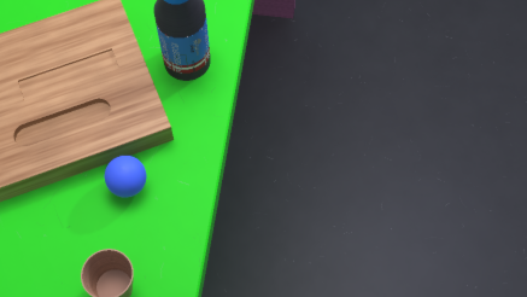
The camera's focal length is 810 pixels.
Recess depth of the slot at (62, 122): 0.3 inches
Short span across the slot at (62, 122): 1.0 inches
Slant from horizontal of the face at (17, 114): 0 degrees
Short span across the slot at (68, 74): 1.0 inches
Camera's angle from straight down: 26 degrees
